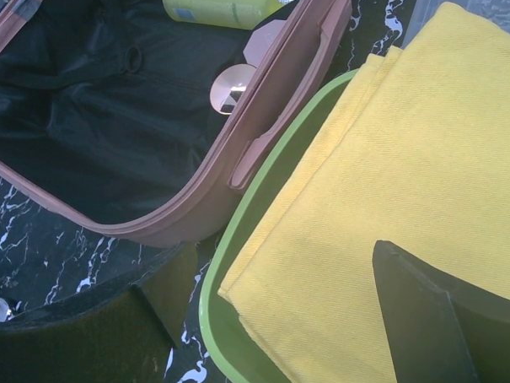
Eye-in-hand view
To tow the yellow cloths at pixel (478,148) toward the nearer side edge of the picture, do you pull it right? yes
Answer false or true: in the wrist camera view, the gripper is to the right of the luggage at pixel (210,197). true
Which side of the frame, right or left, is free of the yellow cloths at pixel (478,148)? left
